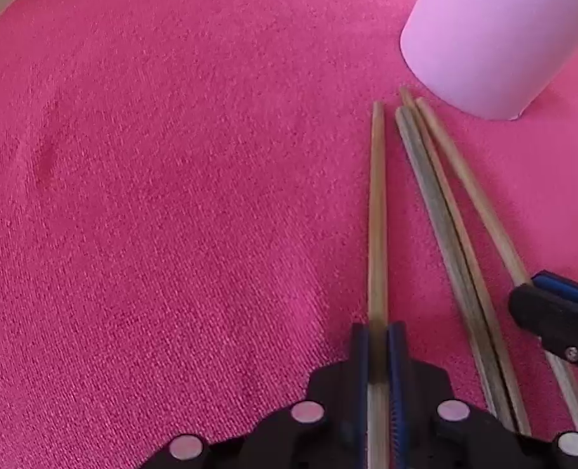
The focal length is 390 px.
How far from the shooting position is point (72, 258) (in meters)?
0.120

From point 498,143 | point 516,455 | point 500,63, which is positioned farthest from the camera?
point 498,143

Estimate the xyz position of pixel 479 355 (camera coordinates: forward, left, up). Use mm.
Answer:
(117, -63, -42)

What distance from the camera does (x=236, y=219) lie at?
13.1 cm

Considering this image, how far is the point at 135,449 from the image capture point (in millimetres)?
100

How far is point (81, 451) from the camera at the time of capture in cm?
9.7

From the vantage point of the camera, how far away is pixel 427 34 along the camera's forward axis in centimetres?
15.4

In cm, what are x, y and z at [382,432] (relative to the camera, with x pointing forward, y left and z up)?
(10.6, -2.6, -6.1)

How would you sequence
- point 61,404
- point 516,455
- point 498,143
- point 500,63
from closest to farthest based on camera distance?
1. point 516,455
2. point 61,404
3. point 500,63
4. point 498,143

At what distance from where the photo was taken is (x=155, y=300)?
0.388 feet

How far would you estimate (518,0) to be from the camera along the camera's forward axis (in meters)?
0.107

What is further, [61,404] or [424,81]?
[424,81]

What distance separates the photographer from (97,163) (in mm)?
133

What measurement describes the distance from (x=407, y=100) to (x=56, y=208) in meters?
0.148

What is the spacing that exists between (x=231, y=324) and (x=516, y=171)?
0.138 m

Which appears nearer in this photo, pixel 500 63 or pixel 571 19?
pixel 571 19

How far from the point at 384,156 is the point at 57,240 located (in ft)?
0.414

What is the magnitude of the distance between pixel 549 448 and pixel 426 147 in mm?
122

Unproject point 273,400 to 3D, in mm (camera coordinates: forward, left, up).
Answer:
(111, 6, -50)

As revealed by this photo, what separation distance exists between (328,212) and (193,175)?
50 millimetres

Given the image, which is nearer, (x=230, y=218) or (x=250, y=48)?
(x=230, y=218)

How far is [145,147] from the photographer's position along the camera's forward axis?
5.43 inches

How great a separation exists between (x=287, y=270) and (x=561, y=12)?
0.453ft
